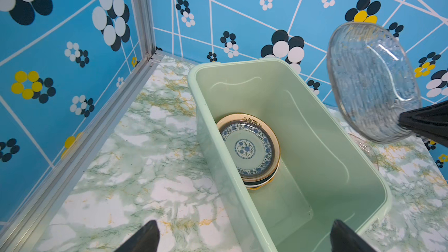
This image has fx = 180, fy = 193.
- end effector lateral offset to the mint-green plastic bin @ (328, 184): 19 cm to the right
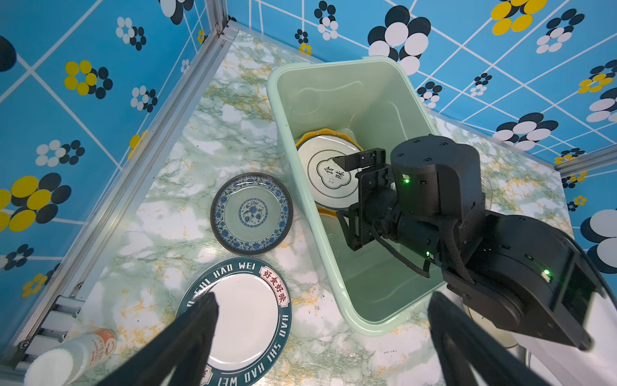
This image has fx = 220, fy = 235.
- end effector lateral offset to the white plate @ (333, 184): 3 cm to the right
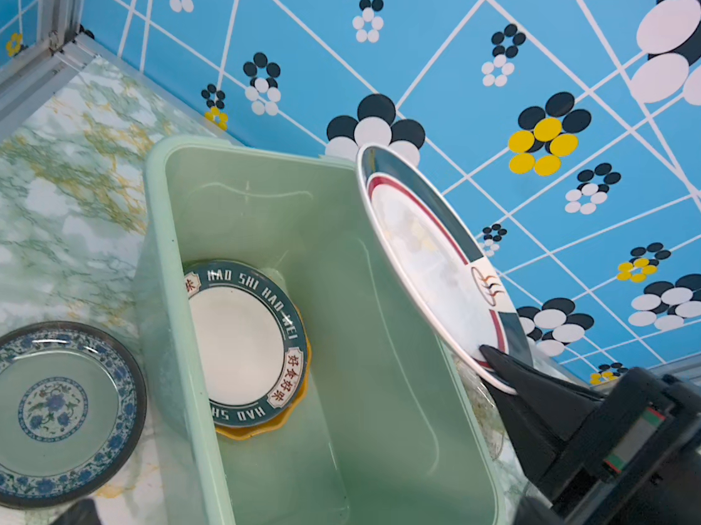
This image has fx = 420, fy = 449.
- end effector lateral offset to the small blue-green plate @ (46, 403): 23 cm to the left
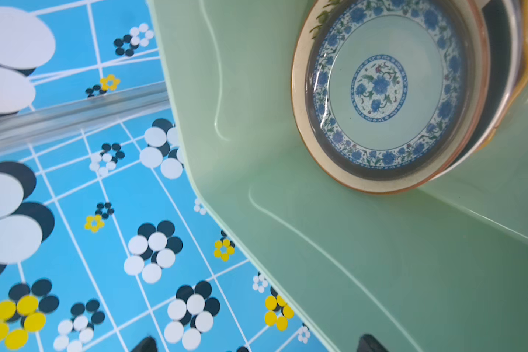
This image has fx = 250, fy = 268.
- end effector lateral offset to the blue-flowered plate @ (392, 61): 12 cm to the right
